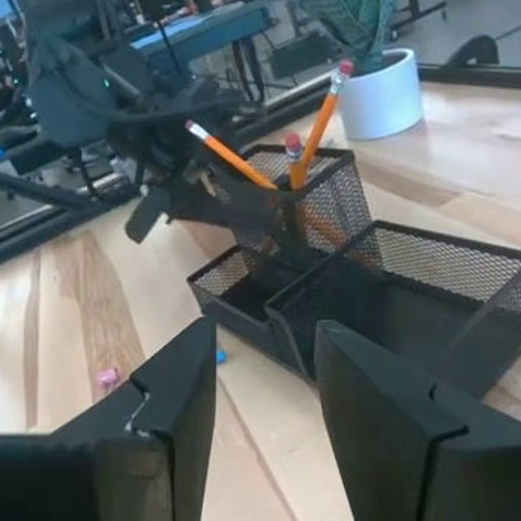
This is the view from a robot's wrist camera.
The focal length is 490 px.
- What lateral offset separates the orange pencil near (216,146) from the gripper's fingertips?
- left by 1.4 cm
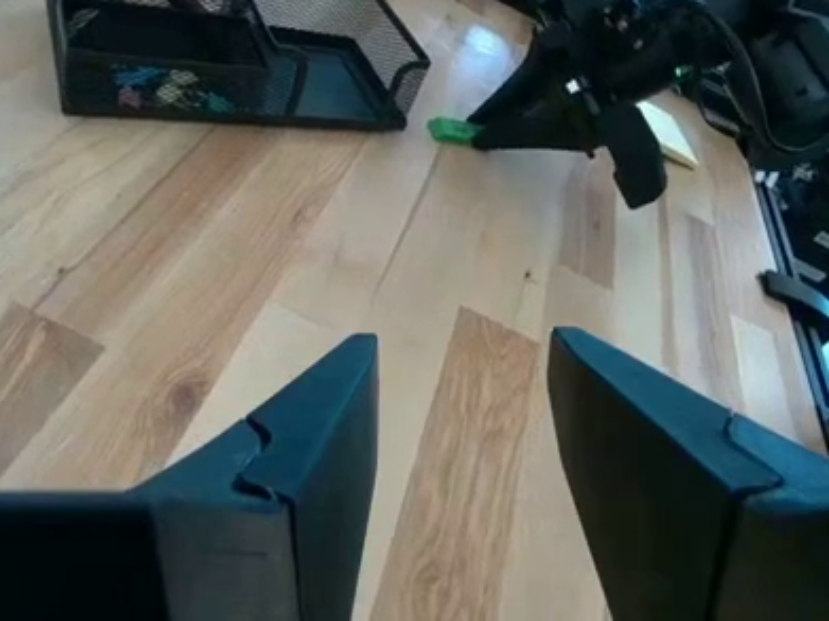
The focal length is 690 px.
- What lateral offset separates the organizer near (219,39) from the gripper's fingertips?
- left by 12.6 cm
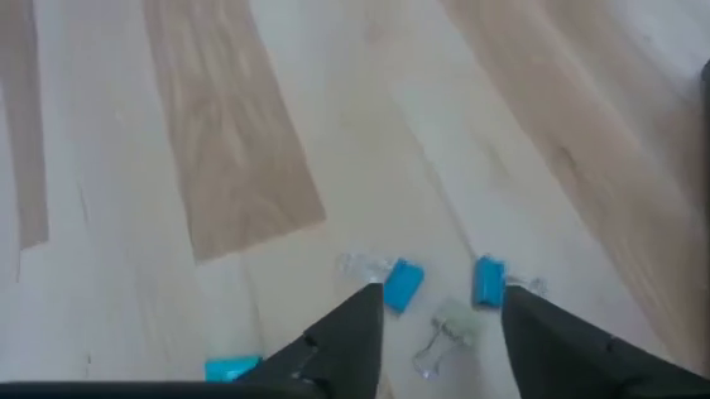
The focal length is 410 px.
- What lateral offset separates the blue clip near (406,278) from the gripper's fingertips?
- left by 1.0 cm
